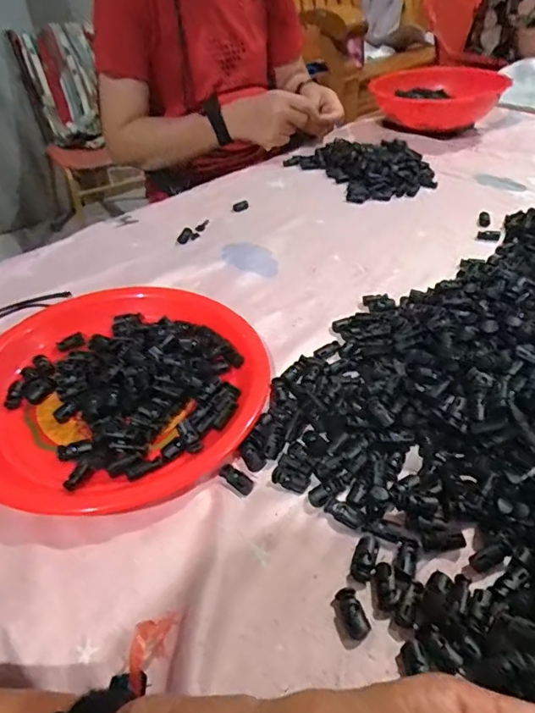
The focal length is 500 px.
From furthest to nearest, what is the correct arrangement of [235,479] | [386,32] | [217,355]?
[386,32], [217,355], [235,479]

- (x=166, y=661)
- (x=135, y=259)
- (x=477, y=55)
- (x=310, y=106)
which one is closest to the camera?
(x=166, y=661)

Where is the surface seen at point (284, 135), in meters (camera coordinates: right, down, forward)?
(0.029, -0.368, 0.840)

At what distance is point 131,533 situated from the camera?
35.3 cm

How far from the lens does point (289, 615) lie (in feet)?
1.011

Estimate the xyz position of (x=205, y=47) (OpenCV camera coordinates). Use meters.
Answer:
(-0.104, -0.514, 0.838)

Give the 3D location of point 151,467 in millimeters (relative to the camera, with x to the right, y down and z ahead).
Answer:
(-89, 85, 383)

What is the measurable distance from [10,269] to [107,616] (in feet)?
1.472

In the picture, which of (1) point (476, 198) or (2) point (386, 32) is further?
(2) point (386, 32)

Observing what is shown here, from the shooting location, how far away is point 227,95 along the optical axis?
88.8 centimetres

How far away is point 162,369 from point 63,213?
4.264 ft

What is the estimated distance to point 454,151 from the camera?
850 mm

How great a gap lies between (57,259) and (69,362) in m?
0.233

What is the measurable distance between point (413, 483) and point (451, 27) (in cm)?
156.8

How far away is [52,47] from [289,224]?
1182mm

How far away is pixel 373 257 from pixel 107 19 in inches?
24.92

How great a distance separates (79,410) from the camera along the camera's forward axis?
1.379 feet

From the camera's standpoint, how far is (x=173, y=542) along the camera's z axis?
1.138 ft

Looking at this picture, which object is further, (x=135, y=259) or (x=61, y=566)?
(x=135, y=259)

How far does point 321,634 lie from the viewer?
0.302 metres

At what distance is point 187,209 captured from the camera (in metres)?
0.680

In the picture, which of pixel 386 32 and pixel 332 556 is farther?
pixel 386 32

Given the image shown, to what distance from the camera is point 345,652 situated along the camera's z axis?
0.968 feet
